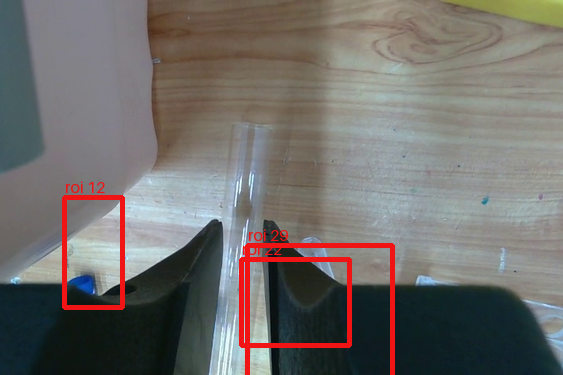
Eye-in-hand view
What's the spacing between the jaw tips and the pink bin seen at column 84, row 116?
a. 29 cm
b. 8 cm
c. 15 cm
b
